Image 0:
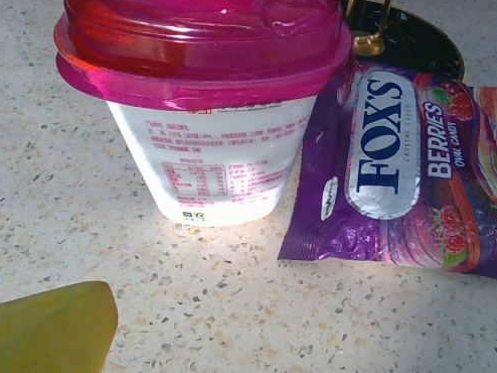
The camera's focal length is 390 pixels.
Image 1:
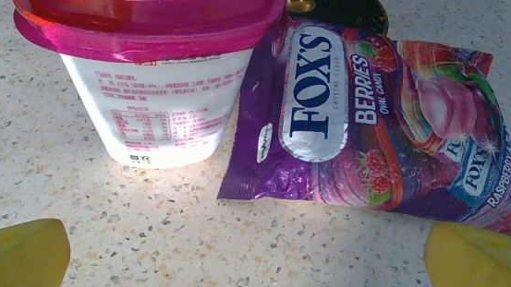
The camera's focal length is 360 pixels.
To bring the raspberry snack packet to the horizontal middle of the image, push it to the left.
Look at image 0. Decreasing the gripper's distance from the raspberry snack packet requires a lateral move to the right.
